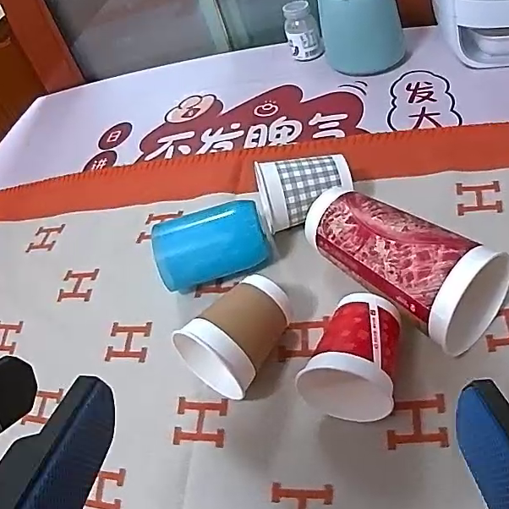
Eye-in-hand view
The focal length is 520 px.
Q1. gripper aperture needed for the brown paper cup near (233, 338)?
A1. 64 mm

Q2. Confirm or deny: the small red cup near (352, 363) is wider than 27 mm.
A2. yes

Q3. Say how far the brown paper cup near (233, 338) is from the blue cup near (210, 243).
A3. 119 mm

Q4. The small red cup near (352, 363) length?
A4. 99 mm

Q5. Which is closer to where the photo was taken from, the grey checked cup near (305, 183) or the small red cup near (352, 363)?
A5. the small red cup

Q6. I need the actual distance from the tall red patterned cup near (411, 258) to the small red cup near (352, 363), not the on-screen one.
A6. 94 mm

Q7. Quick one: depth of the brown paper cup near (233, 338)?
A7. 396 mm

